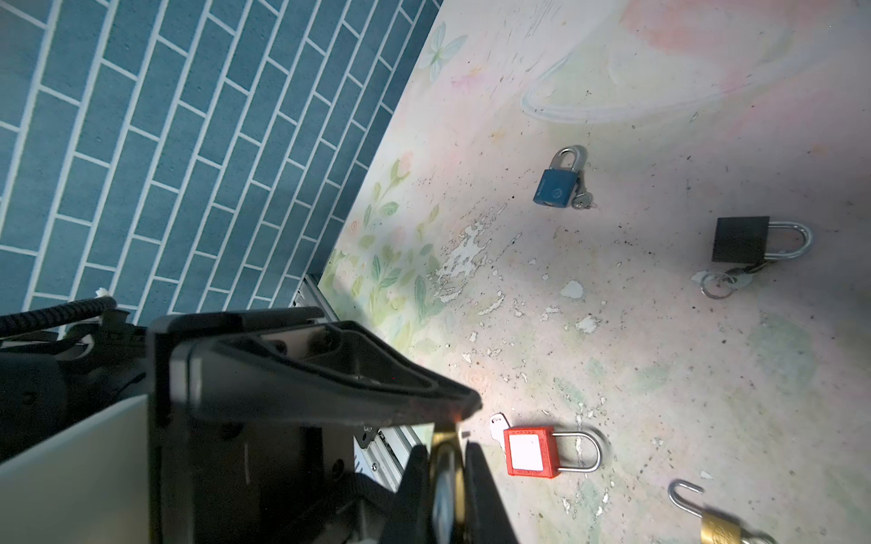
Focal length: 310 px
1. Work out how much the end effector should move sideways and vertically to point at the padlock near (558, 184). In cm, please. Reply in plain English.
Before approaching the padlock near (558, 184), the arm must first move 12.7 centimetres to the right and 3.0 centimetres up.
2. Report the distance the padlock near (558, 184) lies ahead of the fingertips along the gripper's heading. In cm, please. Reply in plain English.
The padlock near (558, 184) lies ahead of the gripper tips, along the gripper axis, by 27.6 centimetres.
